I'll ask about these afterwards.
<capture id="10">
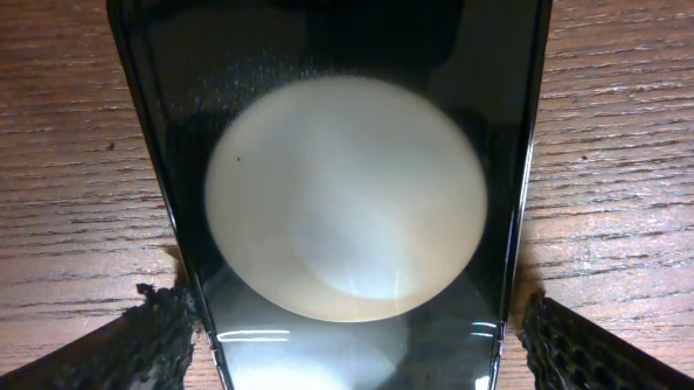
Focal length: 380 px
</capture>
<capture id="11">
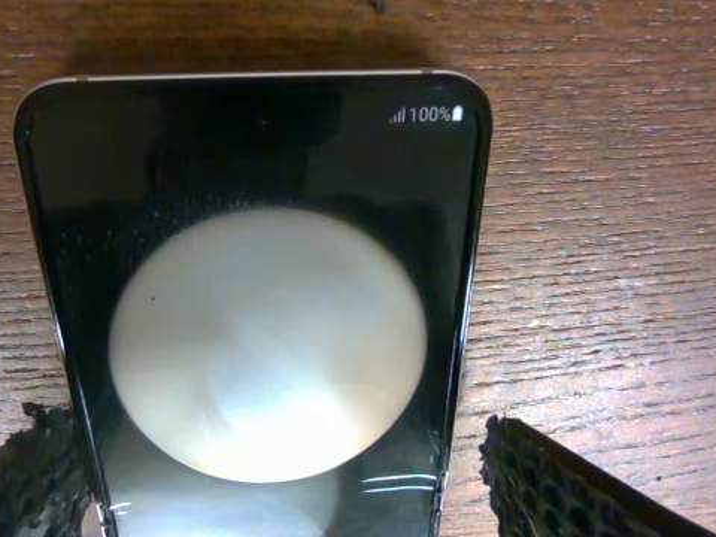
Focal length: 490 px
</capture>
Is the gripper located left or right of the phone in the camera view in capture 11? right
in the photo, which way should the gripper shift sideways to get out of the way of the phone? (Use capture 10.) right
